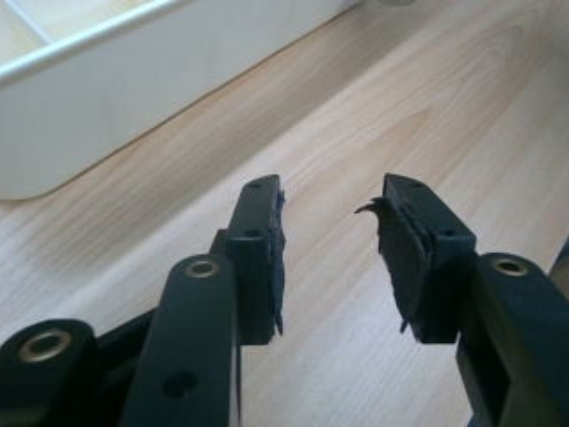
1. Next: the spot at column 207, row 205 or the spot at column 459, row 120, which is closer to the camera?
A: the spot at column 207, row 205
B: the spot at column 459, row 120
A
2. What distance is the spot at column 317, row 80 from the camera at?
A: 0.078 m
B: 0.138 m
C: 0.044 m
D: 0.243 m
D
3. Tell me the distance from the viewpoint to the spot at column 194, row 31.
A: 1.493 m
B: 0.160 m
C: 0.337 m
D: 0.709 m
B
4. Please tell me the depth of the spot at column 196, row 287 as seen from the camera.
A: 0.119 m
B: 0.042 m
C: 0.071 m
C
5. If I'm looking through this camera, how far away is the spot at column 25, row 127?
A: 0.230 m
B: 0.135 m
B
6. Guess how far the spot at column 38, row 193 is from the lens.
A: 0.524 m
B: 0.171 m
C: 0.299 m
B
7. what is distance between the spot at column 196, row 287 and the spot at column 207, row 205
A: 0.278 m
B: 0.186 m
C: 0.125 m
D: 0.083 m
C
